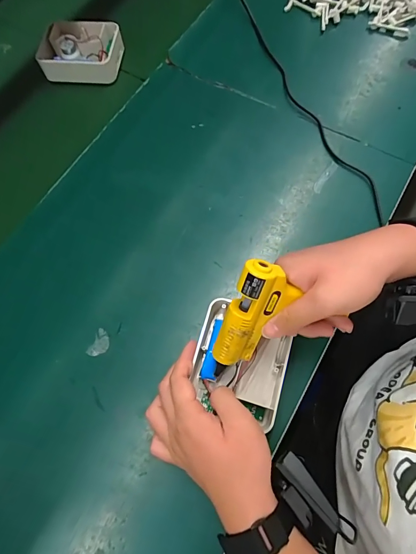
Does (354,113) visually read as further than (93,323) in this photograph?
Yes

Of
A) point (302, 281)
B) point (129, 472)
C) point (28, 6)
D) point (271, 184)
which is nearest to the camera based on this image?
point (302, 281)

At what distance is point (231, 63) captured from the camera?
57.8 cm

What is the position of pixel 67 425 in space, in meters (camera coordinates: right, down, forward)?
(-0.173, 0.182, 0.423)

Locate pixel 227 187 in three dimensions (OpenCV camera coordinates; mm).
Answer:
(28, -129, 497)

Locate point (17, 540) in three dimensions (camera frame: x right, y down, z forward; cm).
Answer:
(-22.5, 31.1, 40.6)

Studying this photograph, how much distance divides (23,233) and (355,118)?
20.48 inches

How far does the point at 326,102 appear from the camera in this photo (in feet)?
1.764

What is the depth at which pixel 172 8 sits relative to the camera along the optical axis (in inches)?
30.97

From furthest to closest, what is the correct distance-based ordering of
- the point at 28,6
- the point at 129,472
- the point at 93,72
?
the point at 28,6 → the point at 93,72 → the point at 129,472

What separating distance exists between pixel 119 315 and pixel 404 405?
35.2cm

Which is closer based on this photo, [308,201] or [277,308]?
[277,308]

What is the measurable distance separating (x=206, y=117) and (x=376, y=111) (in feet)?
0.861

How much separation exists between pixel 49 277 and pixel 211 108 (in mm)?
360

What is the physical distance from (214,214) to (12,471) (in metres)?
0.409

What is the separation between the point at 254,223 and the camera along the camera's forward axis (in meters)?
0.475

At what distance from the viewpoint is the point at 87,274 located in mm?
481

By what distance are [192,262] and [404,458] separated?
1.007 feet

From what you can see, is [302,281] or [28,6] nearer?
[302,281]

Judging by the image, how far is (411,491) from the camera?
0.912 feet

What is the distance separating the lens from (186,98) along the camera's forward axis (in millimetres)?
549

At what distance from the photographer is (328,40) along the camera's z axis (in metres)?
0.592

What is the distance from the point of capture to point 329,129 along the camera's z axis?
20.67 inches
